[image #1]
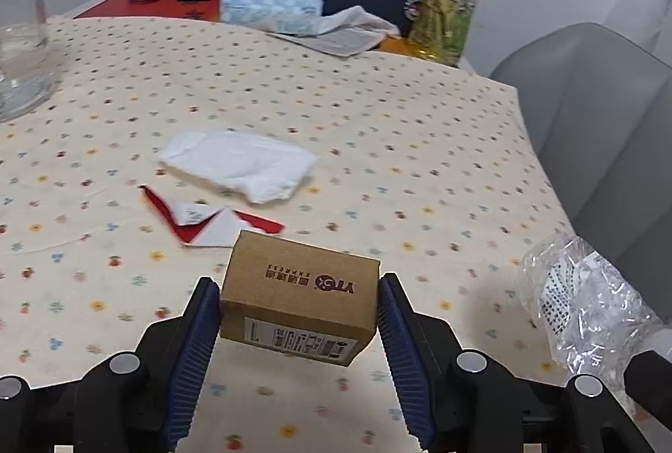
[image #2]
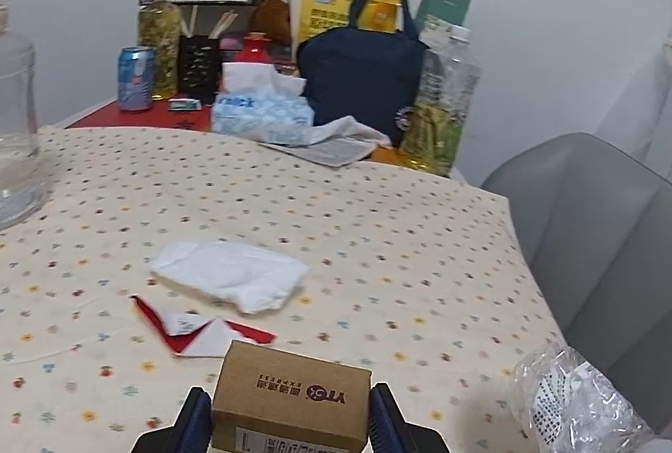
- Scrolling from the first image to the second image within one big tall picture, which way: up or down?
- up
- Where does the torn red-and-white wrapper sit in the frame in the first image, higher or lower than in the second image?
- higher
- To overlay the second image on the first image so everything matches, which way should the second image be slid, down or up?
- up
